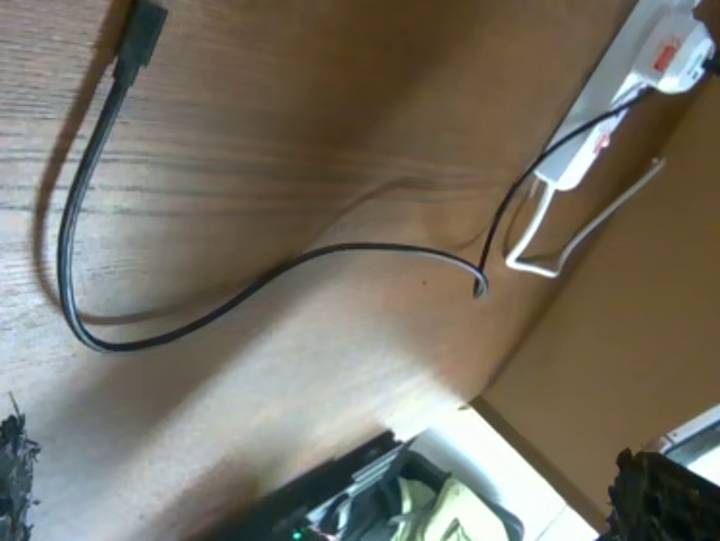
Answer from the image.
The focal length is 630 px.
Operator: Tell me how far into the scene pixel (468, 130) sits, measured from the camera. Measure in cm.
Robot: 39.4
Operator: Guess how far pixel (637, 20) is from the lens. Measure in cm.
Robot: 46.8
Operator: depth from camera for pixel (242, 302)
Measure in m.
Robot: 0.322
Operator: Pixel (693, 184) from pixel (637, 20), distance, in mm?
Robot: 429
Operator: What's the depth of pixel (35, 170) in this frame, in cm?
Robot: 19.4
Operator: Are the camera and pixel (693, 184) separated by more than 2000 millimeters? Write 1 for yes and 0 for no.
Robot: 0
